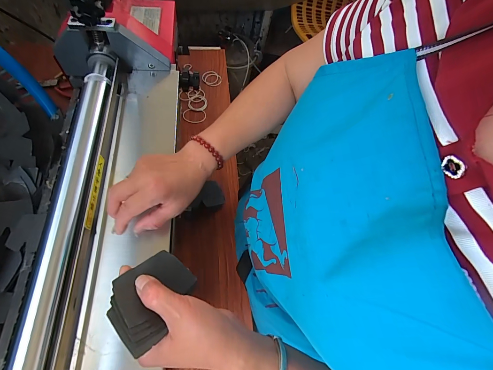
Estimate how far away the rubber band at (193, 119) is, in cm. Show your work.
Endpoints: (181, 115), (205, 118)
Actual span ≈ 6.5 cm
Span in the image = √((205 - 181)² + (118 - 115)²) = 24 px
Focal length ≈ 270 px
Distance = focal length × actual span / span in the image = 270 × 6.5 / 24 = 73.1 cm
